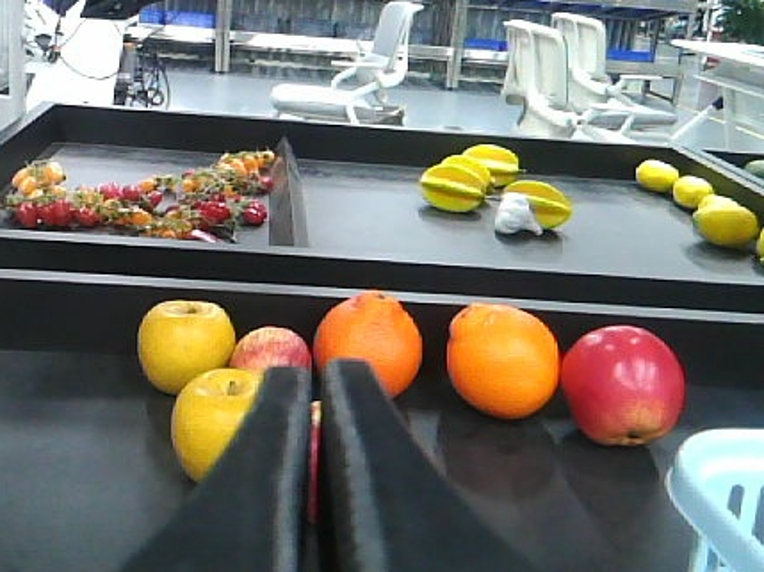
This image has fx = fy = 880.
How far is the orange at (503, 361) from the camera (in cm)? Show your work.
Physical size ≈ 9.0 cm
Opposite edges: (503, 305), (503, 417)
Size in the image = 417 - 305 = 112 px
Depth = focal length · physical size / size in the image = 880 · 9.0 / 112 = 70.7 cm
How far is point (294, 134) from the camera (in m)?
1.524
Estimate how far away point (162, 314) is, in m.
0.714
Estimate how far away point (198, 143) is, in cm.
151.3
